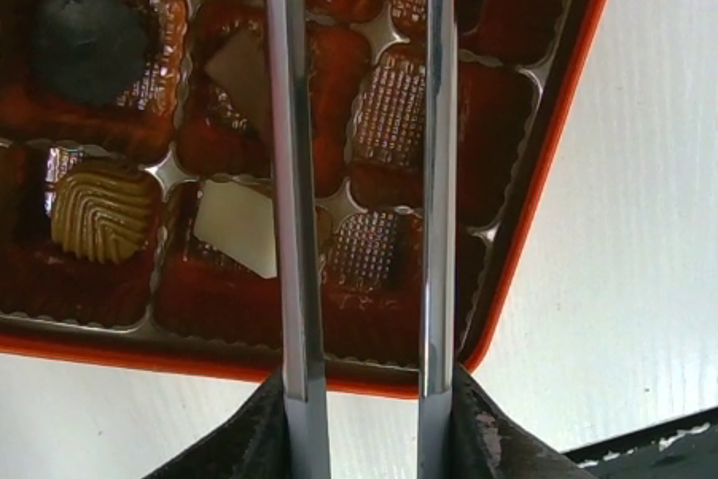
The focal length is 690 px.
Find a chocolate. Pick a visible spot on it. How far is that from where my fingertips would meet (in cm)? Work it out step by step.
Where the fingertips would meet: at (371, 377), depth ≈ 14.9 cm
Chocolate: at (99, 212), depth ≈ 18.7 cm
Ahead = object depth − fingertip depth = 18.7 − 14.9 = 3.8 cm
Right of the fingertips ≈ -7.5 cm
Down from the fingertips ≈ -4.0 cm
Straight-line distance = √(ahead² + right² + down²) = √(3.8² + (-7.5)² + (-4.0)²) = 9.3 cm
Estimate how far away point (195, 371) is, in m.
0.181
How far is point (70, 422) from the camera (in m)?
0.237
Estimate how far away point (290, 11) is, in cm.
11.2
